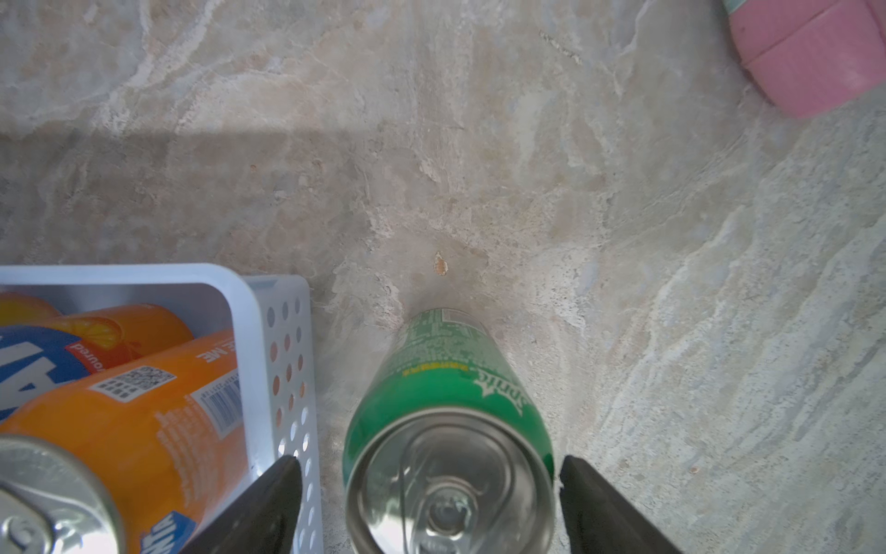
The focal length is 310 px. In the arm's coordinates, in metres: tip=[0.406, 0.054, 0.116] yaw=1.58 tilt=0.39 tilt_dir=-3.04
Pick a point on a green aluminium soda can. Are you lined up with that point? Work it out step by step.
Green aluminium soda can: at (445, 383)
Where the gripper would land: (431, 472)
Error right in the picture: about 0.004 m
Error up in the picture: about 0.028 m
Picture right, in the arm's axes = (cos(yaw), sin(yaw)) = (cos(1.58), sin(1.58)) = (-0.009, 1.000)
Picture up, in the arm's axes = (-sin(yaw), cos(yaw)) = (-1.000, -0.009)
Move = error right * picture right + error up * picture up = 0.004 * (-0.009, 1.000) + 0.028 * (-1.000, -0.009) = (-0.028, 0.004) m
Goal = tip + move = (0.406, 0.054) + (-0.028, 0.004) = (0.378, 0.058) m
Length of the move = sqrt((-0.028)^2 + 0.004^2) = 0.028 m
Lined up (within 0.02 m)? 0.028 >= 0.02, so no
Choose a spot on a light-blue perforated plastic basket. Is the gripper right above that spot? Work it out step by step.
Light-blue perforated plastic basket: at (283, 365)
Where the gripper would land: (431, 472)
Error right in the picture: about -0.067 m
Error up in the picture: about 0.018 m
Picture right, in the arm's axes = (cos(yaw), sin(yaw)) = (cos(1.58), sin(1.58)) = (-0.009, 1.000)
Picture up, in the arm's axes = (-sin(yaw), cos(yaw)) = (-1.000, -0.009)
Move = error right * picture right + error up * picture up = -0.067 * (-0.009, 1.000) + 0.018 * (-1.000, -0.009) = (-0.017, -0.067) m
Goal = tip + move = (0.406, 0.054) + (-0.017, -0.067) = (0.389, -0.013) m
Length of the move = sqrt((-0.017)^2 + (-0.067)^2) = 0.069 m
Lined up (within 0.02 m)? 0.069 >= 0.02, so no
